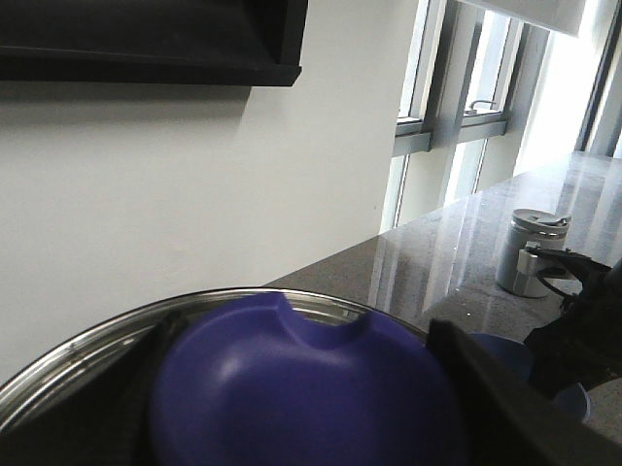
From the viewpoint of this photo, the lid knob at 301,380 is 9.1 cm away.
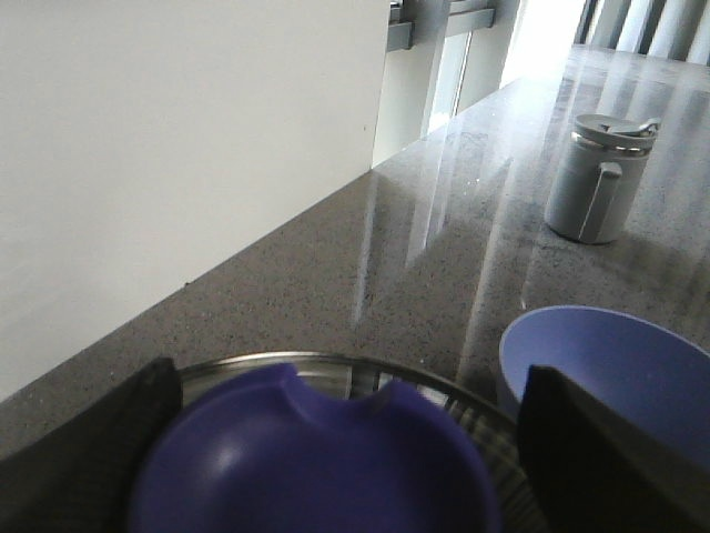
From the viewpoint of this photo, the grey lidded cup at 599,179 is 55.9 cm away.
